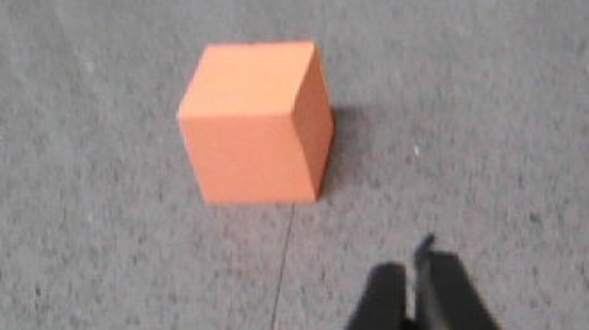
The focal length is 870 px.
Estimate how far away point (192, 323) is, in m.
0.40
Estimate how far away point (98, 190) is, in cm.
48.1
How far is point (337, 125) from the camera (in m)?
0.50
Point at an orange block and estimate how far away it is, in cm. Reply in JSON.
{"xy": [254, 112], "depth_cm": 42.2}
